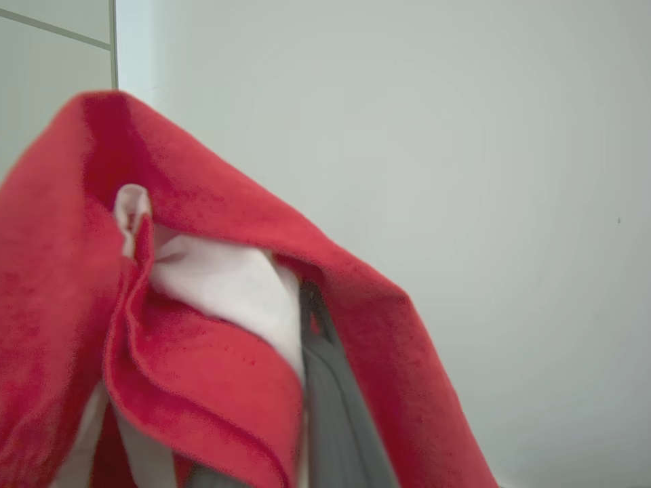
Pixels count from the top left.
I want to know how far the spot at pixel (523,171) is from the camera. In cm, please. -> Seen from the camera, the spot at pixel (523,171) lies at a depth of 55.4 centimetres.
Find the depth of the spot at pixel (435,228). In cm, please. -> The camera sees the spot at pixel (435,228) at a depth of 62.8 centimetres.
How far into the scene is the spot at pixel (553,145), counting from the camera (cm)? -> Relative to the camera, the spot at pixel (553,145) sits at a depth of 53.1 centimetres.
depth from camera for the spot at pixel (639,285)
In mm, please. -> The camera is separated from the spot at pixel (639,285) by 504 millimetres.
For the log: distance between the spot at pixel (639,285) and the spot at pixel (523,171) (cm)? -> Taking depth into account, the spot at pixel (639,285) and the spot at pixel (523,171) are 23.9 centimetres apart.
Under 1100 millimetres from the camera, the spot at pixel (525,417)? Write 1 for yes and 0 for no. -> 1
